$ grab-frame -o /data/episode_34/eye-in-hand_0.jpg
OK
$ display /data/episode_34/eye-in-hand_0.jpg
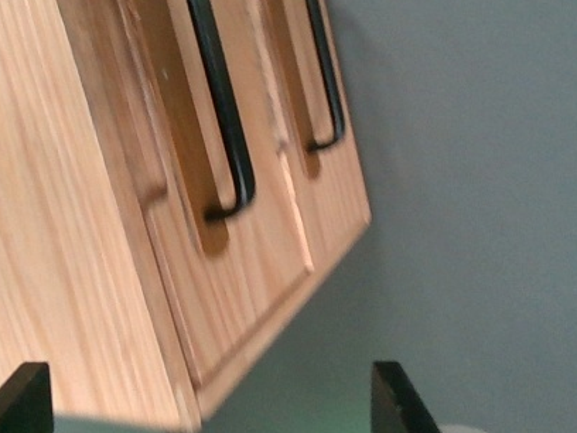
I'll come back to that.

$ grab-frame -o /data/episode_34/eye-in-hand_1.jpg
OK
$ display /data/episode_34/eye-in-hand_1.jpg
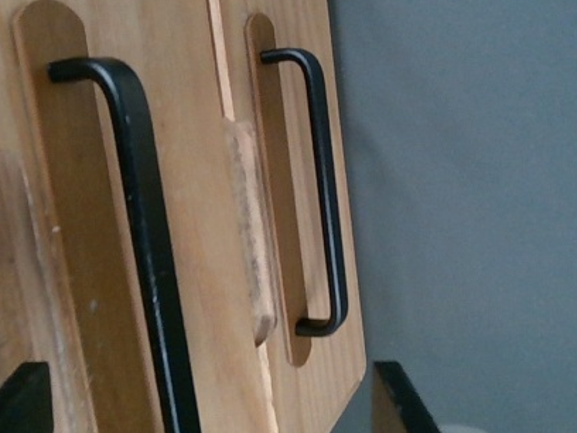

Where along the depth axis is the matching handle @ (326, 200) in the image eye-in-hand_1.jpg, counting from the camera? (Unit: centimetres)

about 31.6 cm

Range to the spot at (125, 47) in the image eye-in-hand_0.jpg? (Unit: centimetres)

about 24.5 cm

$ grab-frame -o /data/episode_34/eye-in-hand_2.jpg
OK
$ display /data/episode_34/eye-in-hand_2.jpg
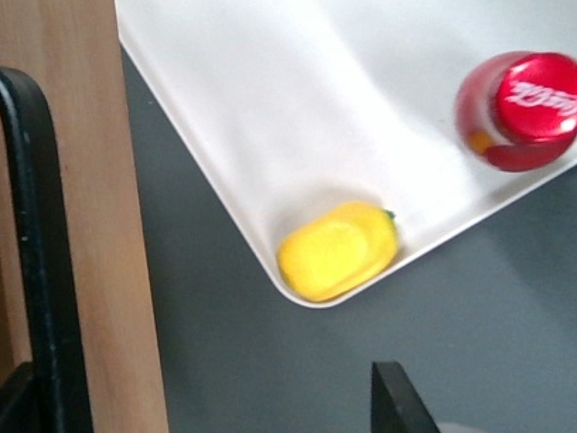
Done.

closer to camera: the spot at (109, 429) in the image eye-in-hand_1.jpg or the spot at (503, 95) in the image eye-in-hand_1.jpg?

the spot at (109, 429) in the image eye-in-hand_1.jpg

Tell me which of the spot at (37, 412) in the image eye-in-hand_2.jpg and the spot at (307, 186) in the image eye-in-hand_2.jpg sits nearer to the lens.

the spot at (37, 412) in the image eye-in-hand_2.jpg

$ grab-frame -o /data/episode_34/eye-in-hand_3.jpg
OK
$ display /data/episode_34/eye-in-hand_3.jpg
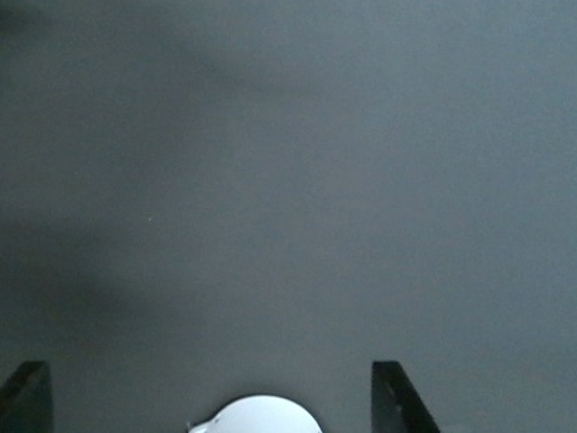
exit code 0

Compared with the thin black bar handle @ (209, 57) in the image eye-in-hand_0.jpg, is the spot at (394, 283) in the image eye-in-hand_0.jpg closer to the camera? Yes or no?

no

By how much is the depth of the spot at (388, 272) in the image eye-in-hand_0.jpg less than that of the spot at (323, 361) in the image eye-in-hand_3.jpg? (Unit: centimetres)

10.2 cm

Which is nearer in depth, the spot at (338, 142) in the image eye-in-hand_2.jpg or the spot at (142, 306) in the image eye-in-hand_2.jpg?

the spot at (142, 306) in the image eye-in-hand_2.jpg

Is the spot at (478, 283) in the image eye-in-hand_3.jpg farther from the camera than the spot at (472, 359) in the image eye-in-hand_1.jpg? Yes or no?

yes

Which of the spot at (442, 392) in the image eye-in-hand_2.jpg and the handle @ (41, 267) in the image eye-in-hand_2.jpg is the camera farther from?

the spot at (442, 392) in the image eye-in-hand_2.jpg

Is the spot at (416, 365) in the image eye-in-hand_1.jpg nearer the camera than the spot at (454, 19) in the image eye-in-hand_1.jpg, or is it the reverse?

the spot at (454, 19) in the image eye-in-hand_1.jpg

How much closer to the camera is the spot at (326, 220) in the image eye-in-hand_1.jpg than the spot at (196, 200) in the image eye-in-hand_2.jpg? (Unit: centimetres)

9.4 cm

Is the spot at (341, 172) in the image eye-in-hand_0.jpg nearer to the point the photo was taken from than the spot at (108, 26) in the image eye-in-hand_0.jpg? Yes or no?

no

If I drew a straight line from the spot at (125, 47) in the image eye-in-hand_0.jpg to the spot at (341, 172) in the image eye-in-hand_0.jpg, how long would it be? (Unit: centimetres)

about 26.7 cm

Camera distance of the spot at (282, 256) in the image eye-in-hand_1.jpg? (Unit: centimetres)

about 31.0 cm

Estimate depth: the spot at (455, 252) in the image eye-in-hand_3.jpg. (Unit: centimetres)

about 64.6 cm

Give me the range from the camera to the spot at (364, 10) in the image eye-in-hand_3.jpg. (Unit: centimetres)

about 55.7 cm

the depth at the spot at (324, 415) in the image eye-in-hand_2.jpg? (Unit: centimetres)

about 40.8 cm

